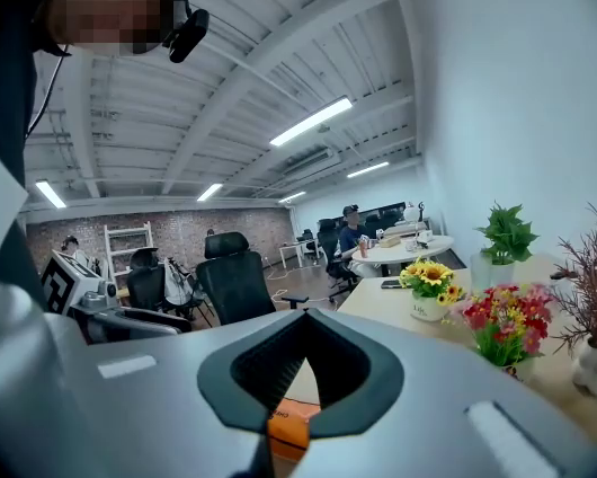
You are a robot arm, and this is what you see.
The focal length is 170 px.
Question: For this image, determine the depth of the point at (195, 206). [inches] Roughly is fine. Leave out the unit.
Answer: 165

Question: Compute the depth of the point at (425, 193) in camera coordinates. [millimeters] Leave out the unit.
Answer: 3918

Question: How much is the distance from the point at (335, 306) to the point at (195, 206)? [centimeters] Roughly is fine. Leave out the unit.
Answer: 423

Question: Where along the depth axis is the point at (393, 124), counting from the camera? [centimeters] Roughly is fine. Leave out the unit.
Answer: 304

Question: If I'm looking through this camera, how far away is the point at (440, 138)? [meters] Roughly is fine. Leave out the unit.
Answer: 1.74

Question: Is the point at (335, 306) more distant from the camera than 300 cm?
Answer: Nope.

